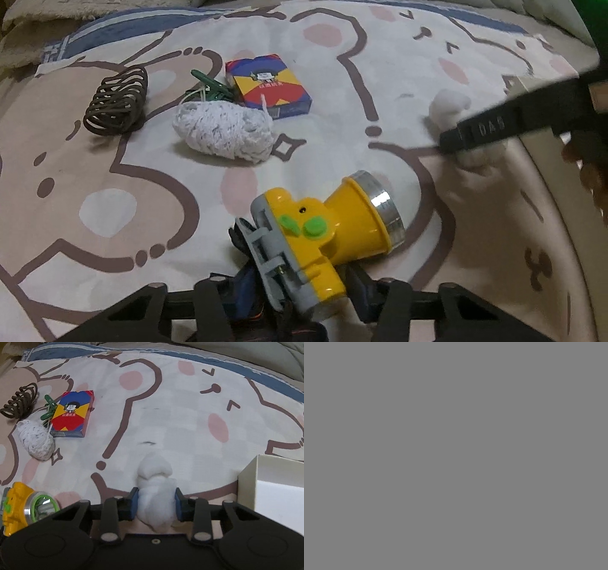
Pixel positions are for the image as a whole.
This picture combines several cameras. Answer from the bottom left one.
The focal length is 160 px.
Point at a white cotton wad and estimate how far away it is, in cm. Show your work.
Position in the image: (156, 492)
Opposite edges: (138, 491), (174, 493)
Apparent size = √((174 − 138)² + (493 − 491)²) = 36 px
Physical size ≈ 2.9 cm
Distance from the camera = focal length × physical size ÷ apparent size = 160 × 2.9 ÷ 36 = 12.9 cm
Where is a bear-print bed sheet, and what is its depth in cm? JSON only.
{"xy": [175, 423], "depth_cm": 21.9}
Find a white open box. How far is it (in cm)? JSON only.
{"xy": [282, 496], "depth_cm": 15.9}
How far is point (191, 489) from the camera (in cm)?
17.3
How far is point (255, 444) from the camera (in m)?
0.204
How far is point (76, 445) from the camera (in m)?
0.206
